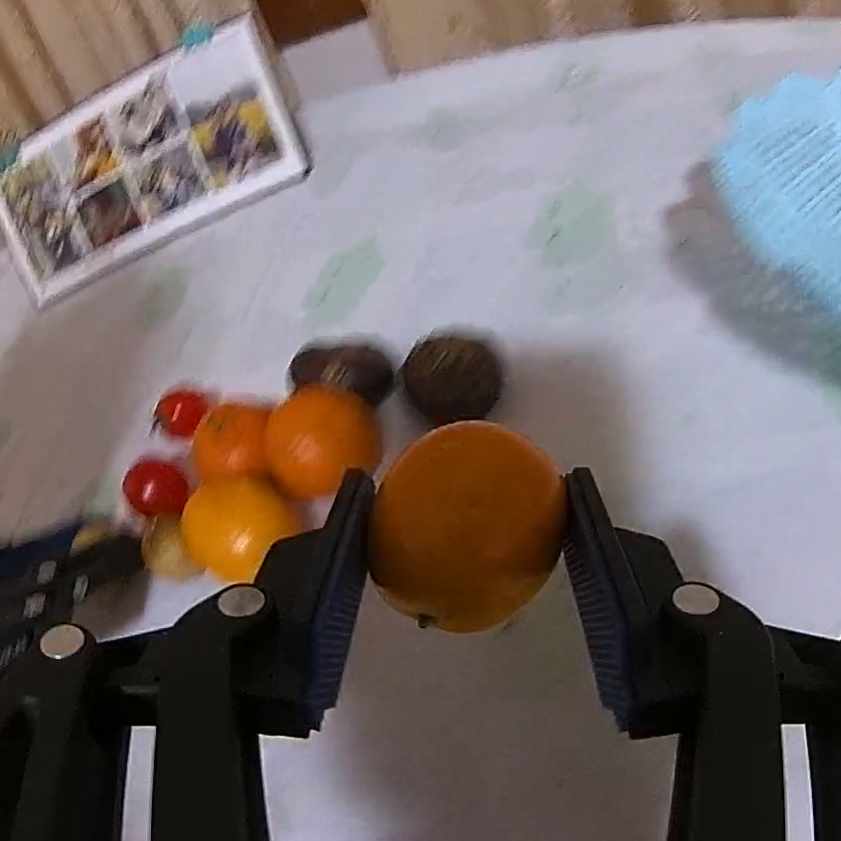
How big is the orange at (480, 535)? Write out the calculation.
Physical span ≈ 3.5 cm
Edge pixels: (384, 480), (548, 574)
Span in pixels = √((548 - 384)² + (574 - 480)²) = 189 px
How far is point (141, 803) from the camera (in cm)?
13.2
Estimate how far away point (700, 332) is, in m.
0.217
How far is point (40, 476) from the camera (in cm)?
27.6
